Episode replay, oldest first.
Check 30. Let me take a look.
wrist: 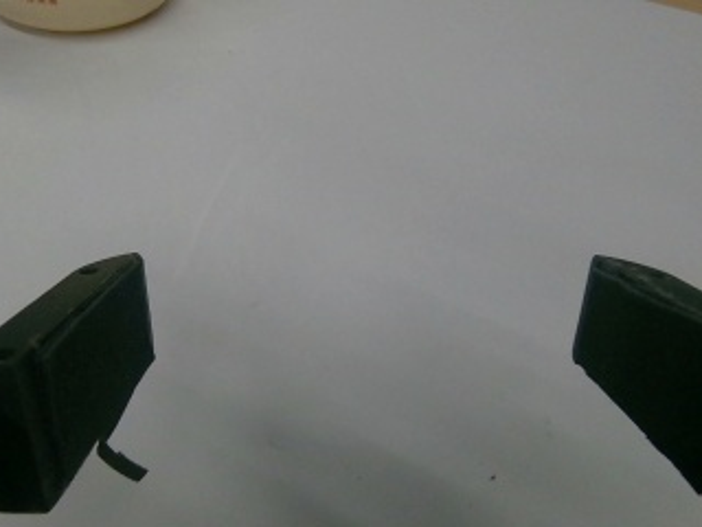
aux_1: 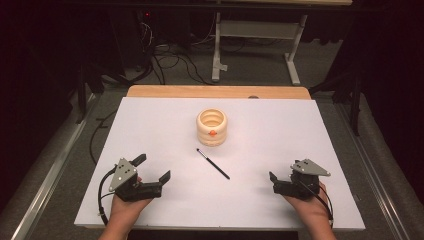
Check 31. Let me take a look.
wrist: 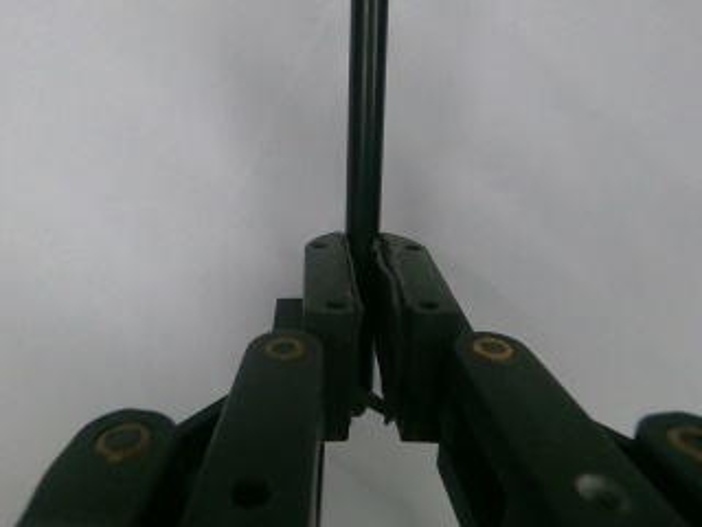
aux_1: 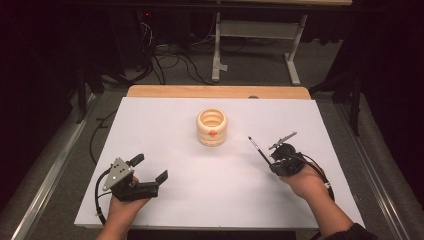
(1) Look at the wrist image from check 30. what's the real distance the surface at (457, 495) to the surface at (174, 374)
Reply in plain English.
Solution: A straight line from the surface at (457, 495) to the surface at (174, 374) would be 8.3 cm long.
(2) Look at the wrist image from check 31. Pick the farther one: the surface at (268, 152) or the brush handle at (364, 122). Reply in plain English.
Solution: From the camera's viewpoint, the farther of the surface at (268, 152) and the brush handle at (364, 122) is the surface at (268, 152).
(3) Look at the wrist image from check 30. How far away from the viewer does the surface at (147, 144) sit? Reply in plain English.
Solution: The distance from the camera to the surface at (147, 144) is 18.8 cm.
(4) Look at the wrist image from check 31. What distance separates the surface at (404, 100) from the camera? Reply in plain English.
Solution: From where the picture was taken, the surface at (404, 100) is about 13.9 cm away.
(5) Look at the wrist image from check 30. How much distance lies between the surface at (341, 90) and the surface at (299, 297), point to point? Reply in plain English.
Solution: Measured point to point, the surface at (341, 90) and the surface at (299, 297) are 11.9 cm apart.
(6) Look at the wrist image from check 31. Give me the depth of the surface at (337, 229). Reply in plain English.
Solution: The distance from the camera to the surface at (337, 229) is 13.4 cm.
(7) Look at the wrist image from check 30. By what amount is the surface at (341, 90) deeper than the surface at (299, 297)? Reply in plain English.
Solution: Subtracting the depth of the surface at (299, 297) from that of the surface at (341, 90) gives 7.3 cm.
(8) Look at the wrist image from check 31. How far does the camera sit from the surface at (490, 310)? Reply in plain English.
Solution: The camera is separated from the surface at (490, 310) by 13.8 cm.
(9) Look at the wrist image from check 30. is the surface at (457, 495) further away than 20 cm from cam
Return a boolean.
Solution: false
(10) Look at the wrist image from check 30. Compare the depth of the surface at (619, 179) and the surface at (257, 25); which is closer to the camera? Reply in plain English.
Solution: Between the surface at (619, 179) and the surface at (257, 25), the one that comes first in depth is the surface at (619, 179).
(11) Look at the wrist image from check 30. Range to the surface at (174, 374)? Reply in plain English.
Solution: The surface at (174, 374) sits 13.3 cm from the camera.
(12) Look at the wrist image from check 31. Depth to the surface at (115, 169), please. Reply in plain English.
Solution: The surface at (115, 169) appears at a camera distance of 12.7 cm.
